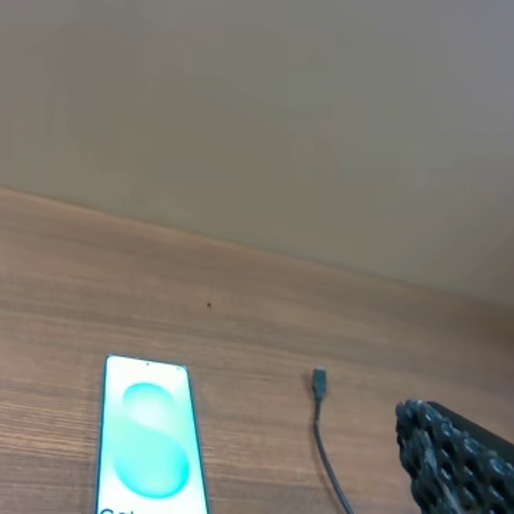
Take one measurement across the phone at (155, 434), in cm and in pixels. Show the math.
True size ~ 6.8 cm
Endpoints: (100, 434), (197, 434)
Size in pixels = 197 - 100 = 97 px
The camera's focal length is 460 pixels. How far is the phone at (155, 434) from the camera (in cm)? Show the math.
Depth = focal length * true size / size in pixels = 460 * 6.8 / 97 = 32.2 cm
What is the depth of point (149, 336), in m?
0.419
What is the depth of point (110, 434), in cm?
30.4
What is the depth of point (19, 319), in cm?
38.5
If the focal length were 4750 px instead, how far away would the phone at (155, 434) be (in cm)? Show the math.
Depth = focal length * true size / size in pixels = 4750 * 6.8 / 97 = 333.0 cm
